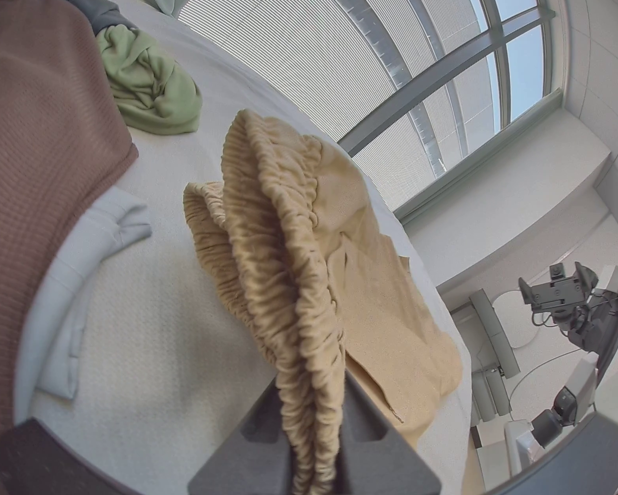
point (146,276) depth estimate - 2.8 inches.
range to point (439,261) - 71.5 inches.
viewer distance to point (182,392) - 2.3 inches.
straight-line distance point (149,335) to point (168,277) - 1.1 inches.
